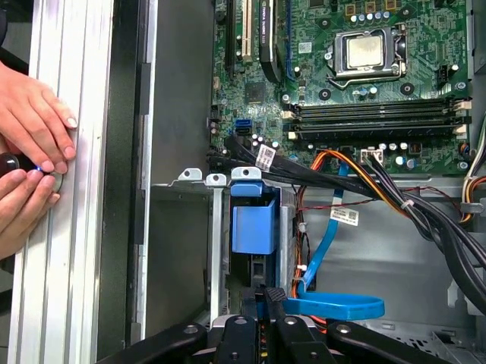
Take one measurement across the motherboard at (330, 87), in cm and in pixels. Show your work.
True size: about 24.8 cm
Opposite edges: (213, 87), (468, 87)
Size in the image = 468 - 213 = 255 px
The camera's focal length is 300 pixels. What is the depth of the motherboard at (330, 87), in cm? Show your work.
Distance = focal length * true size / size in the image = 300 * 24.8 / 255 = 29.2 cm
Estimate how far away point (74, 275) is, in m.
0.391
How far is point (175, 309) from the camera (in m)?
0.248
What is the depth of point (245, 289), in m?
0.161
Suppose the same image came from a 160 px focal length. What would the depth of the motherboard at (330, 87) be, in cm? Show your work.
Distance = focal length * true size / size in the image = 160 * 24.8 / 255 = 15.6 cm
